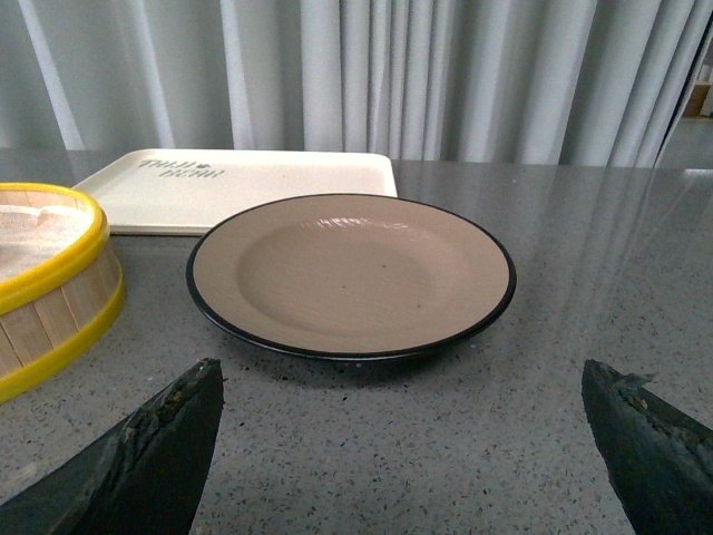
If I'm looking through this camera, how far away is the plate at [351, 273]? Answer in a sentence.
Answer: From the viewpoint of this photo, the plate at [351, 273] is 13.4 in away.
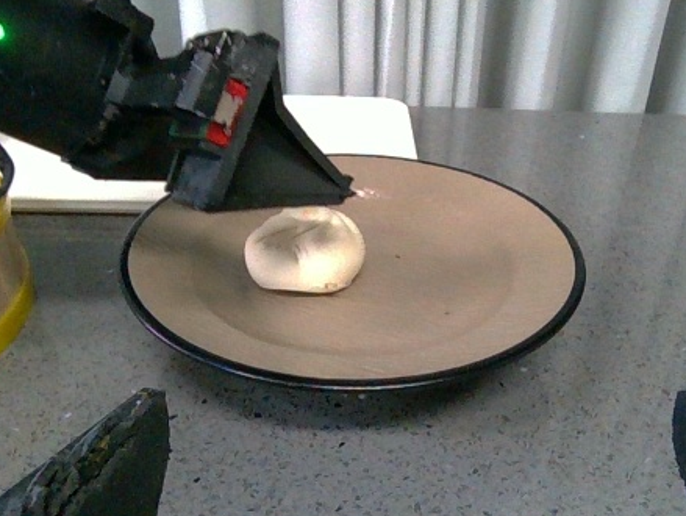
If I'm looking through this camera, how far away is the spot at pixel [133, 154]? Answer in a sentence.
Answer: From the viewpoint of this photo, the spot at pixel [133, 154] is 9.5 in away.
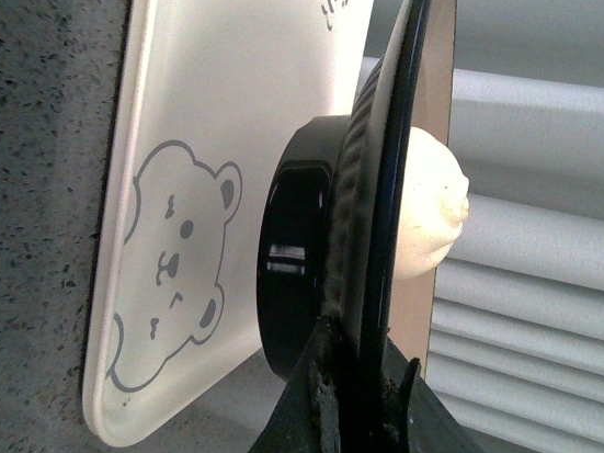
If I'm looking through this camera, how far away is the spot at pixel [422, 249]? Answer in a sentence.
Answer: From the viewpoint of this photo, the spot at pixel [422, 249] is 5.9 in away.
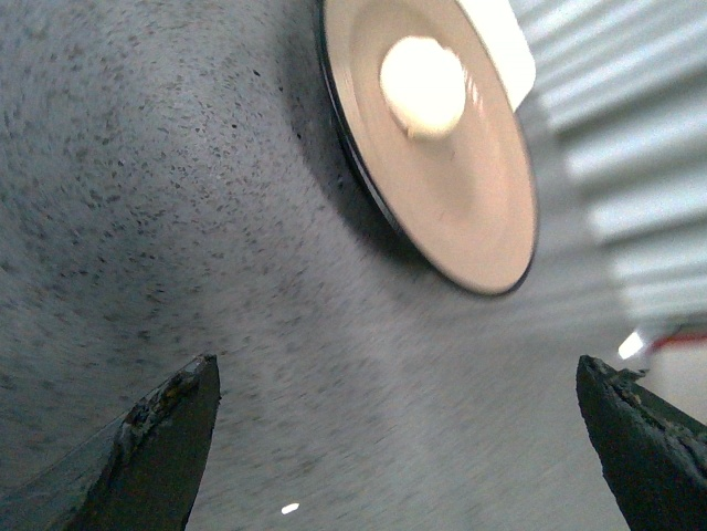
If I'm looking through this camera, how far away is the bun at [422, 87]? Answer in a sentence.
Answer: From the viewpoint of this photo, the bun at [422, 87] is 9.8 in away.
